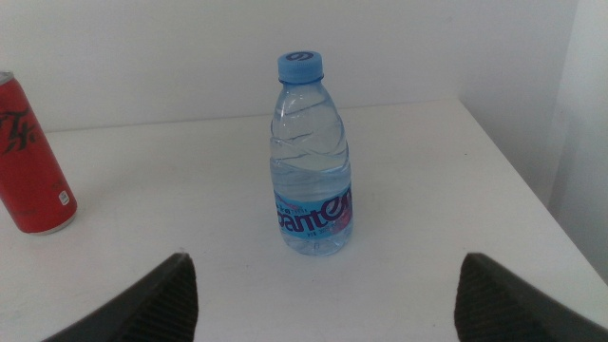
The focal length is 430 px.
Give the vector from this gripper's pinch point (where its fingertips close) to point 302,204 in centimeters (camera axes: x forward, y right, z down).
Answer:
(21.5, -0.4, -0.7)

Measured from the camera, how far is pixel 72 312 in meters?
0.33

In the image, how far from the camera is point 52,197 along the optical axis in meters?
0.42

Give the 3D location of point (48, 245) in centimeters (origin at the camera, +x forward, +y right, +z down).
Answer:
(41.0, -23.7, 6.9)

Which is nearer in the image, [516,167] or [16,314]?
[16,314]

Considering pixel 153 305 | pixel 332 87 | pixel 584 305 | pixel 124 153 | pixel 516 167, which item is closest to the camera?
pixel 153 305

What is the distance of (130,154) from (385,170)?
0.33 meters

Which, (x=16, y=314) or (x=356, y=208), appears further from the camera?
(x=356, y=208)

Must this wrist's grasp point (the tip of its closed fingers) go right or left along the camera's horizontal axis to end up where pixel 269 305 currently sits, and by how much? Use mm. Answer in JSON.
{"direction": "left", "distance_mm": 29}

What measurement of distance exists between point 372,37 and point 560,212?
15.92 inches

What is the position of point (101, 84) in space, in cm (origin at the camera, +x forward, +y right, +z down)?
(61.5, -28.1, -12.7)

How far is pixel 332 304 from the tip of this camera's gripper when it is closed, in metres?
0.21

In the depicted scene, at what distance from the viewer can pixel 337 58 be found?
1.985 feet

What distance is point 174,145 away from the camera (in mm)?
572

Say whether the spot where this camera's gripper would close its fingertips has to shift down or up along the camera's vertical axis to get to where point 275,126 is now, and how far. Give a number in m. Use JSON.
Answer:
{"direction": "up", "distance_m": 0.067}

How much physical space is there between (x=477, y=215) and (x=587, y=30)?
1.138 ft

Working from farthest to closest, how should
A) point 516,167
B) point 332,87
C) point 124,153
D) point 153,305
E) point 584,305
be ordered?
point 516,167 → point 332,87 → point 124,153 → point 584,305 → point 153,305

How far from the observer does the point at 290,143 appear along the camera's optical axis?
1.037 feet

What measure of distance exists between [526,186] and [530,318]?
0.39 metres

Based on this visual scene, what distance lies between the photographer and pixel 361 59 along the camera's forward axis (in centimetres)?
60.7

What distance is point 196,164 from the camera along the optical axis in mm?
523

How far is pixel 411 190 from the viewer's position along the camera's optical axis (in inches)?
17.41

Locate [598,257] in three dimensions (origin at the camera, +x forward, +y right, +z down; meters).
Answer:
(0.582, 0.406, 0.115)

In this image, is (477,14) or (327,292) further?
(477,14)

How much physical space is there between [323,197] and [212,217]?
0.14 meters

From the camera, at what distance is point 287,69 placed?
29.8 cm

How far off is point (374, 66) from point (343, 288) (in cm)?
37.6
